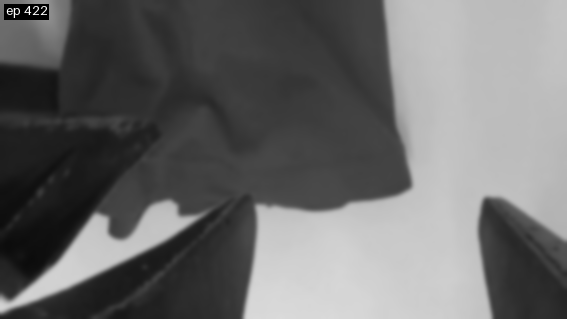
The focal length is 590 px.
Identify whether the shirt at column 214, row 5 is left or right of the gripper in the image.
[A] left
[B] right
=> A
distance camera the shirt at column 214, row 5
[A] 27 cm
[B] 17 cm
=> A
